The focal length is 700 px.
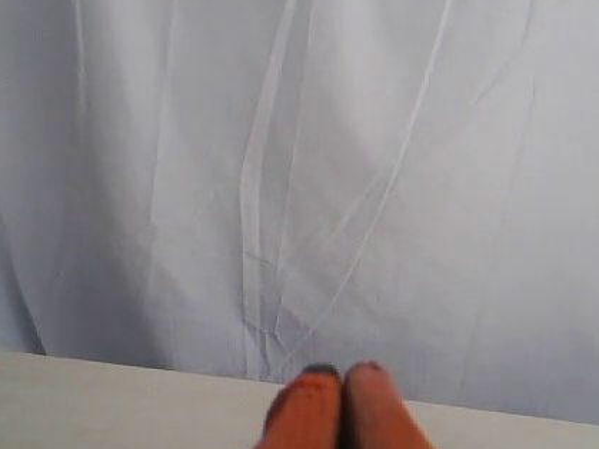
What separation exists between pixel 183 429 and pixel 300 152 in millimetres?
310

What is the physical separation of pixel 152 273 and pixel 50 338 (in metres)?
0.140

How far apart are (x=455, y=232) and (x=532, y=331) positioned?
15.2cm

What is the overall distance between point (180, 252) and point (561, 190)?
413 millimetres

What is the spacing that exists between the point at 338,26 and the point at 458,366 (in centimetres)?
40.0

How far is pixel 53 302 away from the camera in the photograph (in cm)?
77.3

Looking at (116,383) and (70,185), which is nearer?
(116,383)

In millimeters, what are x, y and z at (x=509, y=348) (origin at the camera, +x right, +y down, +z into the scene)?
(241, 142, 796)

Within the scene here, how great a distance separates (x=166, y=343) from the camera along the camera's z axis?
769 millimetres

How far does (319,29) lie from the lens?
70.5 centimetres

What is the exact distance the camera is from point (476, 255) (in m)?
0.766

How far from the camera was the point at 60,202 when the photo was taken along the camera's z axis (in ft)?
2.438

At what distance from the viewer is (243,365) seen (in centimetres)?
78.2

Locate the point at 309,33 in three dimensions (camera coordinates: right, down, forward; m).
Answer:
(0.010, -0.191, 0.706)

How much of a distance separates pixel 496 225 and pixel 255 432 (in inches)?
14.03

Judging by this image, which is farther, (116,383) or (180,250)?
(180,250)

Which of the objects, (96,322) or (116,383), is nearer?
(116,383)

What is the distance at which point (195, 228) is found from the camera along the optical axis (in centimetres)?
74.5

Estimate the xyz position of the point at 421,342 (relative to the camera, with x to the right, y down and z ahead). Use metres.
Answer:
(0.138, 0.134, 0.789)

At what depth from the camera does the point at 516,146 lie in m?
0.738

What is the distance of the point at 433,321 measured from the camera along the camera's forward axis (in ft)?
2.570
